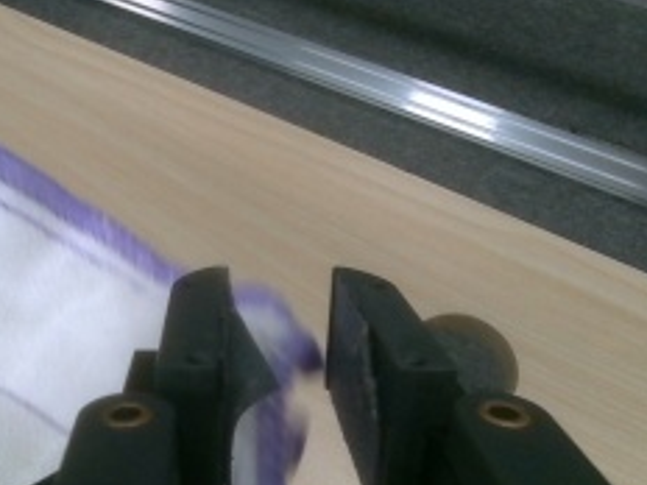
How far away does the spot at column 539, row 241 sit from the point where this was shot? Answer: 31.5 cm
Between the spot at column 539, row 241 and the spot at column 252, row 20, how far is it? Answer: 106.4 cm
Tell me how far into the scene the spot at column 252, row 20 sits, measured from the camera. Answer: 124.6 cm
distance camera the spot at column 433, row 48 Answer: 123.1 cm
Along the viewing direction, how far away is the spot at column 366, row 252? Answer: 30.6 cm
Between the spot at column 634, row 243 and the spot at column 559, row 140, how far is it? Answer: 20.9 cm
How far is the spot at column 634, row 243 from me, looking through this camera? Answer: 105.8 cm
